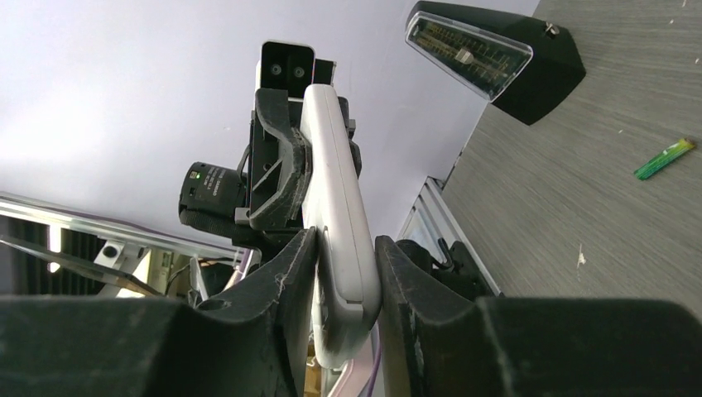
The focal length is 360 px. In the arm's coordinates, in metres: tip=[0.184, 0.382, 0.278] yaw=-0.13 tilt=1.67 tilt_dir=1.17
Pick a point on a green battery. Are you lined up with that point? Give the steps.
Green battery: pixel (665, 158)
Going straight down, the gripper lands: right of the image
Gap right in the image ≈ 0.061 m (measured in the arm's xy plane; from this camera angle, the point appears left of the landing spot)
Gap up in the image ≈ 0.141 m
Image right, in the arm's axes = (cos(yaw), sin(yaw)) = (cos(-0.13), sin(-0.13)) = (0.992, -0.130)
Image up, in the arm's axes = (-sin(yaw), cos(yaw)) = (0.130, 0.992)
Move = gap right · image right + gap up · image up = 0.061 · (0.992, -0.130) + 0.141 · (0.130, 0.992) = (0.079, 0.132) m
Target = tip + move = (0.184, 0.382) + (0.079, 0.132) = (0.263, 0.514) m
Length of the move = √(0.079² + 0.132²) = 0.154 m
Lined up (within 0.02 m)? 0.154 ≥ 0.02, so no
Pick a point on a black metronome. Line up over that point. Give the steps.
Black metronome: pixel (497, 58)
Going straight down, the gripper lands: right of the image
Gap right in the image ≈ 0.065 m (measured in the arm's xy plane; from this camera angle, the point appears left of the landing spot)
Gap up in the image ≈ 0.316 m
Image right, in the arm's axes = (cos(yaw), sin(yaw)) = (cos(-0.13), sin(-0.13)) = (0.992, -0.130)
Image up, in the arm's axes = (-sin(yaw), cos(yaw)) = (0.130, 0.992)
Move = gap right · image right + gap up · image up = 0.065 · (0.992, -0.130) + 0.316 · (0.130, 0.992) = (0.106, 0.305) m
Target = tip + move = (0.184, 0.382) + (0.106, 0.305) = (0.290, 0.687) m
Length of the move = √(0.106² + 0.305²) = 0.323 m
Lined up already (within 0.02 m)? 0.323 ≥ 0.02, so no
